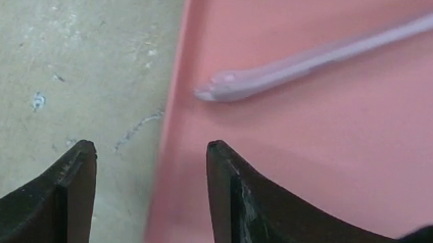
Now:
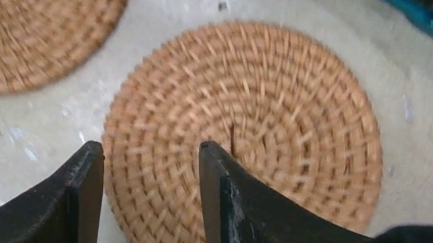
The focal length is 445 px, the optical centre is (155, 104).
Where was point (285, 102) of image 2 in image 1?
out of view
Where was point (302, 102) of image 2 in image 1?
out of view
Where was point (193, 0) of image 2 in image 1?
out of view
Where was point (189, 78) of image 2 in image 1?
out of view
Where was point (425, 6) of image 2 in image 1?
out of view
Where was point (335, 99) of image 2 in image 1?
out of view
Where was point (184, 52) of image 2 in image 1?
out of view
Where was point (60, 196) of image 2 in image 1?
on the gripper
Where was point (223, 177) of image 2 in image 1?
on the gripper
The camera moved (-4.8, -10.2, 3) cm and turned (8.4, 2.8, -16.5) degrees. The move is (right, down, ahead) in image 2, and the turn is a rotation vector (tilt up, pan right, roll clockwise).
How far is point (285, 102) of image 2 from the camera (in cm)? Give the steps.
Match in image 1: out of view, so can't triangulate
Estimated depth ≈ 16.0 cm
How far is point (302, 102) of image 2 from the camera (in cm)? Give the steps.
Match in image 1: out of view, so can't triangulate
Estimated depth ≈ 15.9 cm
